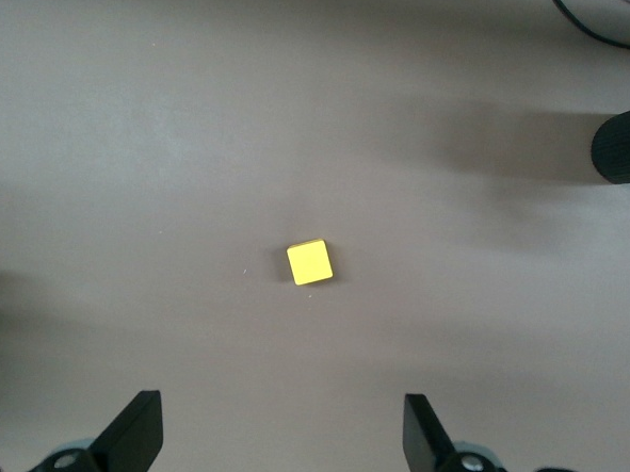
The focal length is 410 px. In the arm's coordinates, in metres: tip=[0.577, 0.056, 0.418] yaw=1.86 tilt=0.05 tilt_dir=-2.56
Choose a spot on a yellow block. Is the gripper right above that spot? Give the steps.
Yellow block: pixel (309, 262)
Going straight down, the gripper lands at: (307, 281)
Error right in the picture ≈ 0.003 m
Error up in the picture ≈ 0.023 m
Picture right, in the arm's axes = (cos(yaw), sin(yaw)) = (cos(1.86), sin(1.86)) = (-0.285, 0.958)
Picture up, in the arm's axes = (-sin(yaw), cos(yaw)) = (-0.958, -0.285)
Move = error right · picture right + error up · picture up = 0.003 · (-0.285, 0.958) + 0.023 · (-0.958, -0.285) = (-0.023, -0.004) m
Target = tip + move = (0.577, 0.056) + (-0.023, -0.004) = (0.554, 0.052) m
Distance to move = √((-0.023)² + (-0.004)²) = 0.023 m
Lined up (within 0.02 m)? 0.023 ≥ 0.02, so no
